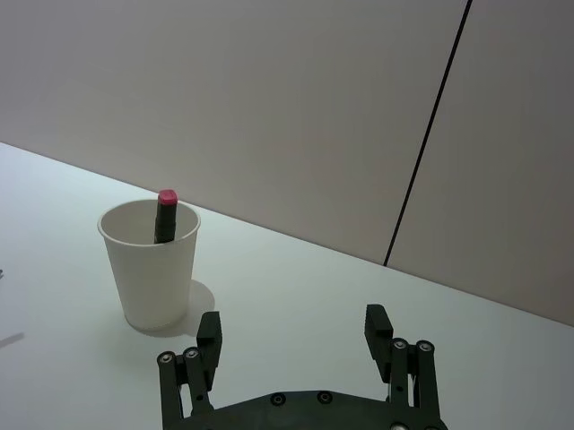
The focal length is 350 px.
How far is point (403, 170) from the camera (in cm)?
43.5
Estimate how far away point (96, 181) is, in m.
0.615
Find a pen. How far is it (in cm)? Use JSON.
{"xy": [164, 235], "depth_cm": 29.0}
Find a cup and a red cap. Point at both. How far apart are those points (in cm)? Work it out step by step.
Cup: at (152, 273), depth ≈ 30.6 cm
Red cap: at (168, 197), depth ≈ 27.0 cm
Difference in the image plane ≈ 6.9 cm
Depth difference = 30.6 - 27.0 = 3.6 cm
Total distance = sqrt(difference in the image plane^2 + depth difference^2) = sqrt(6.9^2 + 3.6^2) = 7.8 cm
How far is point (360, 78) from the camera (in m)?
0.410
